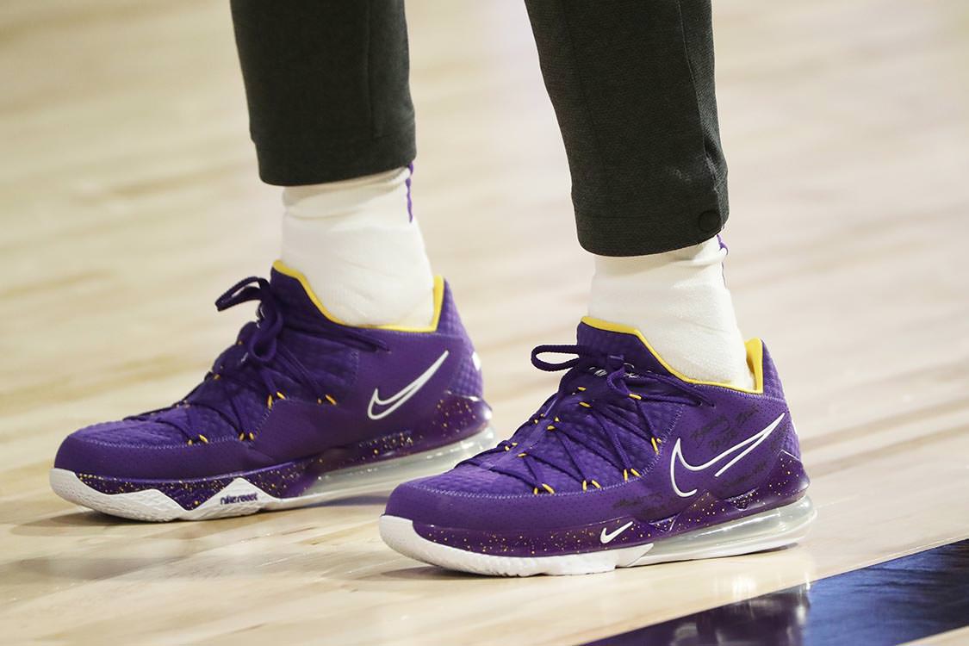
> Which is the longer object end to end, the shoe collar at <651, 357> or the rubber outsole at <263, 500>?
The rubber outsole.
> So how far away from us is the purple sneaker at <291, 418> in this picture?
About 163 cm.
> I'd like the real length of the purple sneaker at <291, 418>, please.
About 33 cm.
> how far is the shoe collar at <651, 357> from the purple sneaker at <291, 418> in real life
About 30 cm.
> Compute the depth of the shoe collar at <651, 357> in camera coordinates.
About 149 cm.
